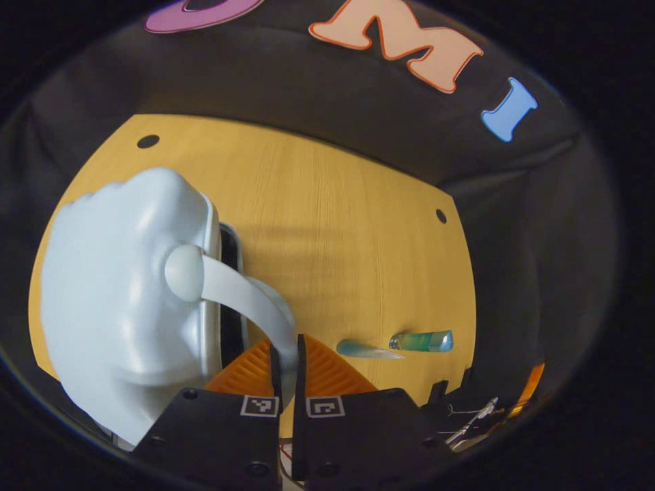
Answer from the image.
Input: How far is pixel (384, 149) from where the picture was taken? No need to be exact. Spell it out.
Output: forty-seven centimetres
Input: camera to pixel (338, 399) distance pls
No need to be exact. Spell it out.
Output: six centimetres
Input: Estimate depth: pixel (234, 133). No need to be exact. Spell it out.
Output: thirty-five centimetres
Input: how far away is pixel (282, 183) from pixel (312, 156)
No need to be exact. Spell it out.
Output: twelve centimetres
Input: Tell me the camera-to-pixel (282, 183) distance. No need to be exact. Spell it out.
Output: thirty-five centimetres
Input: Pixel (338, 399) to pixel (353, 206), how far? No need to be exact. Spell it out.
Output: thirty-seven centimetres
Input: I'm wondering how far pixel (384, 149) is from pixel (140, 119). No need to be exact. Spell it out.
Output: fifty-eight centimetres
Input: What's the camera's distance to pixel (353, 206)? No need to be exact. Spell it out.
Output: forty centimetres
